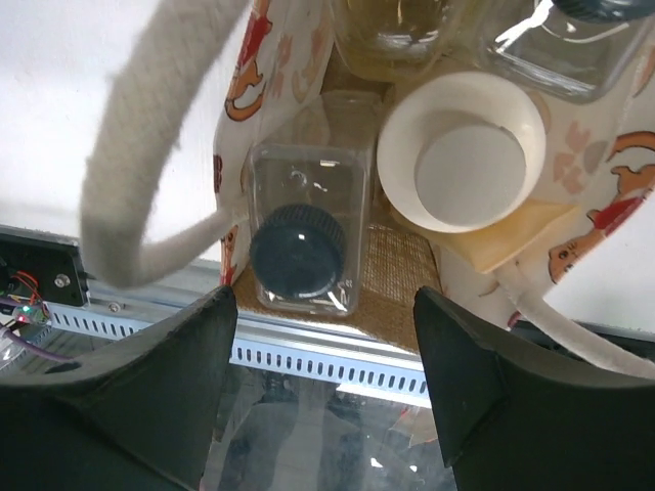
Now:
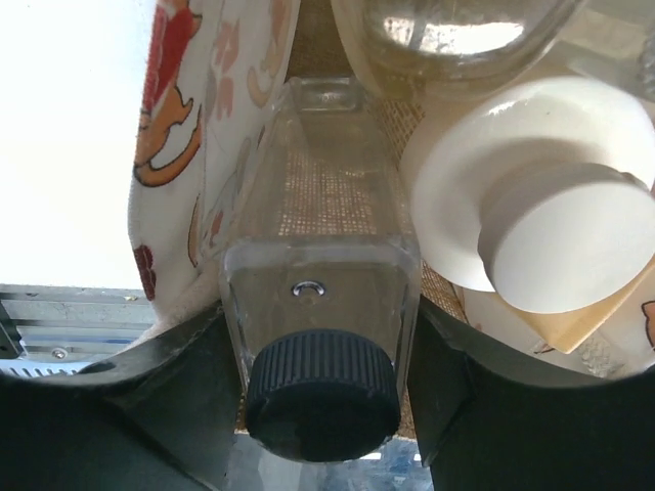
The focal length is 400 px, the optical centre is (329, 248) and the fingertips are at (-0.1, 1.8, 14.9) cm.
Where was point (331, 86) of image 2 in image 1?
[356, 96]
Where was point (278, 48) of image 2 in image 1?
[315, 65]
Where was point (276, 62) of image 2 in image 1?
[313, 74]
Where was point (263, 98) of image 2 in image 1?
[301, 97]
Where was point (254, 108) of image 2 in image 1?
[294, 101]
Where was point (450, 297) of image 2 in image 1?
[432, 271]
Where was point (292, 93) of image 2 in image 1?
[323, 100]
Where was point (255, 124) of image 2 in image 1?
[293, 111]
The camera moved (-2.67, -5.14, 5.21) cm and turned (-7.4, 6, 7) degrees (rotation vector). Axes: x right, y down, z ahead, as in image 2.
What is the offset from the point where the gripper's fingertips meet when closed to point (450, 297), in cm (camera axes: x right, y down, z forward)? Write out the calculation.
Same point in image 1: (432, 271)
Lens distortion: small
With the camera's turn undone = (432, 271) rotated by (7.4, -6, -7) degrees = (387, 209)
Disparity in y = 209 − 297 = -88 px
Pixels from centre = 209 − 248 = -39 px
Depth = (focal length × move down − pixels from centre × move ahead) / disparity = (400 × (-5.14) − (-39) × 5.21) / (-88) = (-2056 − (-203.19)) / (-88) = -1852.81 / (-88) = 21.1 cm
Right of the camera = (x − centre x) × depth / focal length = (450 − 329) × 21.1 / 400 = 6.4 cm
Down from the camera = (y − centre y) × depth / focal length = (297 − 248) × 21.1 / 400 = 2.6 cm
Offset = (right, down, depth) − fingertips = (6.4, 2.6, 21.1) − (-0.1, 1.8, 14.9) = (6.5, 0.8, 6.2) cm
If I closed now, would that point be between the fingertips? no
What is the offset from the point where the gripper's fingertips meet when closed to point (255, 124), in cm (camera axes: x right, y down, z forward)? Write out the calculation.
Same point in image 1: (293, 111)
Lens distortion: small
With the camera's turn undone = (293, 111) rotated by (7.4, -6, -7) degrees = (226, 56)
Disparity in y = 56 − 124 = -68 px
Pixels from centre = 56 − 248 = -192 px
Depth = (focal length × move down − pixels from centre × move ahead) / disparity = (400 × (-5.14) − (-192) × 5.21) / (-68) = (-2056 − (-1000.32)) / (-68) = -1055.68 / (-68) = 15.5 cm
Right of the camera = (x − centre x) × depth / focal length = (255 − 329) × 15.5 / 400 = -2.9 cm
Down from the camera = (y − centre y) × depth / focal length = (124 − 248) × 15.5 / 400 = -4.8 cm
Offset = (right, down, depth) − fingertips = (-2.9, -4.8, 15.5) − (-0.1, 1.8, 14.9) = (-2.8, -6.6, 0.6) cm
If I closed now, would that point be between the fingertips? no
